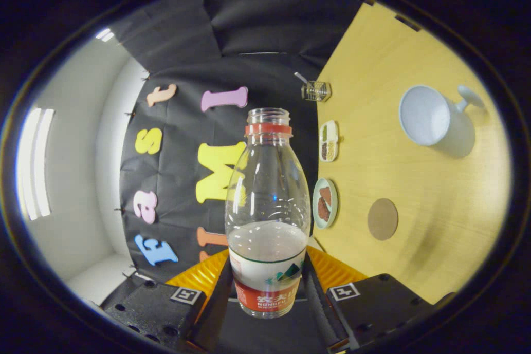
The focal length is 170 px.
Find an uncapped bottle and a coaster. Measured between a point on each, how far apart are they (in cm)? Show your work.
Uncapped bottle: at (268, 217), depth ≈ 9.8 cm
Coaster: at (383, 219), depth ≈ 27.4 cm
Difference across the image ≈ 25.0 cm
Depth difference = 27.4 − 9.8 = 17.6 cm
Straight-line distance = √(difference across the image² + depth difference²) = √(25.0² + 17.6²) = 30.6 cm
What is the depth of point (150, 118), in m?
0.949
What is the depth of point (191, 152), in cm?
88.4
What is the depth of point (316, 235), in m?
0.694
